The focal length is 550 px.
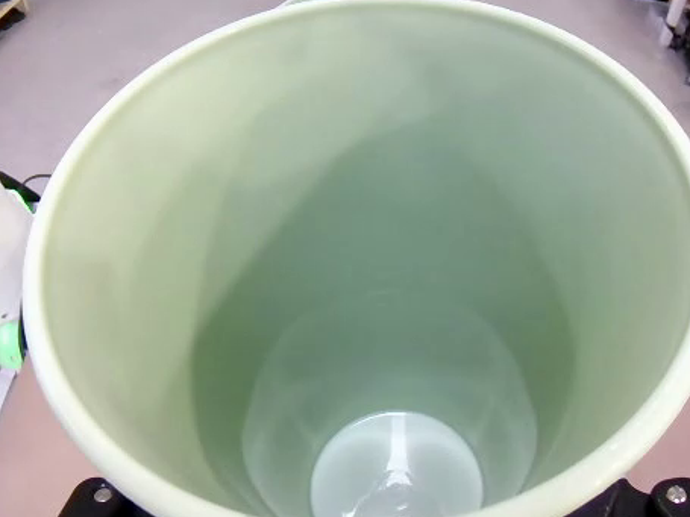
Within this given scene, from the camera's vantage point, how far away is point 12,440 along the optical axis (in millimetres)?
366

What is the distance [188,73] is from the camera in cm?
10.6

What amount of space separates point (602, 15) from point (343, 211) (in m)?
2.805

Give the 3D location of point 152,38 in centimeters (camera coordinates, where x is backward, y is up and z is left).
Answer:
(-225.3, 98.2, 88.2)

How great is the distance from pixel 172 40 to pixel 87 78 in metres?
0.411

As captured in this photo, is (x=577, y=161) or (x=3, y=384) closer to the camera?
(x=577, y=161)

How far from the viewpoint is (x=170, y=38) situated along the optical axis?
7.353 ft

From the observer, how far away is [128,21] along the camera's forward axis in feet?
7.748

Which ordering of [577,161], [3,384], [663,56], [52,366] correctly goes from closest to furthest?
[52,366], [577,161], [3,384], [663,56]

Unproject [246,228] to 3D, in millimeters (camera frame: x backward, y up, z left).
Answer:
(-129, 7, 23)

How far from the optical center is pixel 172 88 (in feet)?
0.342

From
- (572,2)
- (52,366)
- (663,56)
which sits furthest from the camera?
(572,2)

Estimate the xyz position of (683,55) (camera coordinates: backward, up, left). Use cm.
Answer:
(-215.3, 97.2, -160.0)

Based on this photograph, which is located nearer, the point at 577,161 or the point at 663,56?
the point at 577,161

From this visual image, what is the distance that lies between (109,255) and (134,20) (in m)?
2.733

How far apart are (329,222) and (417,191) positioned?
23 mm

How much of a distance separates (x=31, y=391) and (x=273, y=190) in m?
0.378

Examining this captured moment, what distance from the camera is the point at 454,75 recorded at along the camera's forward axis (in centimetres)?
11.2

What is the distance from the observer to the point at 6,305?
1.852 feet

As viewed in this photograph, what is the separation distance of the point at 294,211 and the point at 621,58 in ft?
8.192

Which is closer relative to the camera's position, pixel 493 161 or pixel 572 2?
pixel 493 161

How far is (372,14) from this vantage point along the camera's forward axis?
0.109 metres

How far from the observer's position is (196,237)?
0.119 metres
